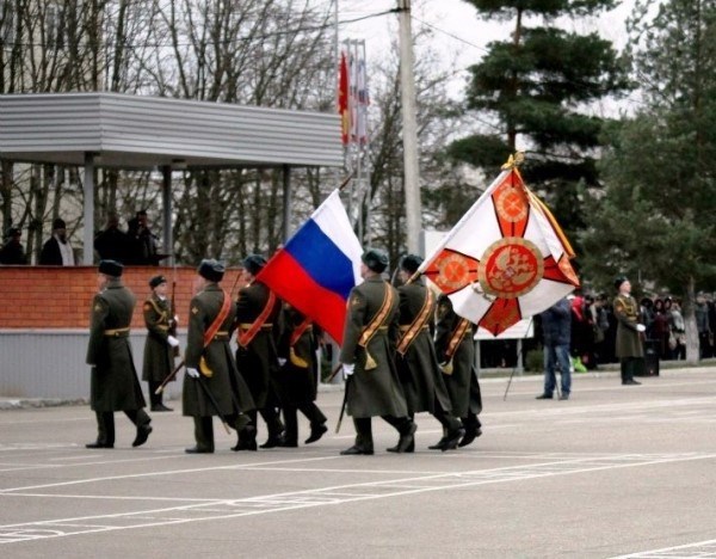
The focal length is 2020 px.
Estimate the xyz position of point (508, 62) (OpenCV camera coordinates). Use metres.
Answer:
(4.44, -6.38, 59.38)

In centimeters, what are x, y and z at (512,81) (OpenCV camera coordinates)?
(466, -596, 6084)

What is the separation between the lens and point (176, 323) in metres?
29.7

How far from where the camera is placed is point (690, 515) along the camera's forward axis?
41.5 feet

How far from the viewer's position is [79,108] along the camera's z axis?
30.0 m

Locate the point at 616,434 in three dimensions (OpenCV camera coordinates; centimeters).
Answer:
(263, 157, 2055)

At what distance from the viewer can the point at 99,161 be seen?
32.8 meters

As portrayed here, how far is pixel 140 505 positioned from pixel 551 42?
47.2 meters

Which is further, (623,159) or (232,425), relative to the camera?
(623,159)

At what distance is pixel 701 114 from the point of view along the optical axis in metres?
51.3

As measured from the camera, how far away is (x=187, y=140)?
1227 inches

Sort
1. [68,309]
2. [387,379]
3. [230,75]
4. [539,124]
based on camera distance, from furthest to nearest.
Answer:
[539,124] → [230,75] → [68,309] → [387,379]

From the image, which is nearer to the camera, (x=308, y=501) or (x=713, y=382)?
(x=308, y=501)

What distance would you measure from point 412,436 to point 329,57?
119ft

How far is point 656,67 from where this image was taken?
5247 cm

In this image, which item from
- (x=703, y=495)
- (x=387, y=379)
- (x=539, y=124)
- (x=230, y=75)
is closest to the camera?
(x=703, y=495)

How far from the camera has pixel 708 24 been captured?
51500 millimetres

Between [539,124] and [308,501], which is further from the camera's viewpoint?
[539,124]

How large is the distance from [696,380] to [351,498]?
73.9 ft

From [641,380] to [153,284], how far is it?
11.4 meters

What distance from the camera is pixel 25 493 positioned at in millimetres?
15086

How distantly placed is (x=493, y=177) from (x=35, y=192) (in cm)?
2267

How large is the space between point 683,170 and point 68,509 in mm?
38615
